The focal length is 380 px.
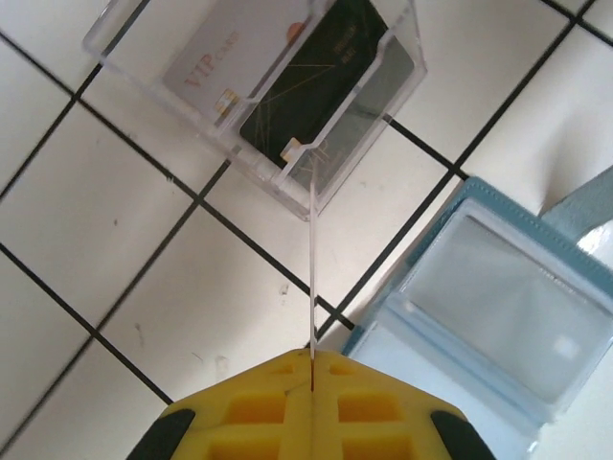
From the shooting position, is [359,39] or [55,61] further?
[55,61]

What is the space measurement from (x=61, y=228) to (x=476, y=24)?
262 mm

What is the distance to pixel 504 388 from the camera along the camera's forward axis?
18.5 centimetres

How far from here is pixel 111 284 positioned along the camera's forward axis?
0.22m

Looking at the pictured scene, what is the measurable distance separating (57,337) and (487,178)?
10.22 inches

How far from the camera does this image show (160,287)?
0.22 metres

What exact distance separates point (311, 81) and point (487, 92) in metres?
0.10

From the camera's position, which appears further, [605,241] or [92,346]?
[92,346]

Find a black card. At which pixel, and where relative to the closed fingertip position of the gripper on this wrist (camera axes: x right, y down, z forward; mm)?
(335, 77), offset (13, -107, 84)

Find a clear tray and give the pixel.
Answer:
(124, 57)

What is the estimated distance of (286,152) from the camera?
0.18 meters

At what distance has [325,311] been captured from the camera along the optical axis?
0.21 meters

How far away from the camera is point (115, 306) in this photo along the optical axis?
0.718 ft

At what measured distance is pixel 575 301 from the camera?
185 mm

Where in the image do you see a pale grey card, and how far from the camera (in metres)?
(230, 53), 0.175 metres

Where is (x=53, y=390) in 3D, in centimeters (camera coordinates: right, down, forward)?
(-14.8, 9.3, 22.1)

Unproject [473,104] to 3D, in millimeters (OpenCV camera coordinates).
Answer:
(90, -68, 201)

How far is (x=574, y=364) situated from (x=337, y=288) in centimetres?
12.1

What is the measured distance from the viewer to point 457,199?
0.20 m
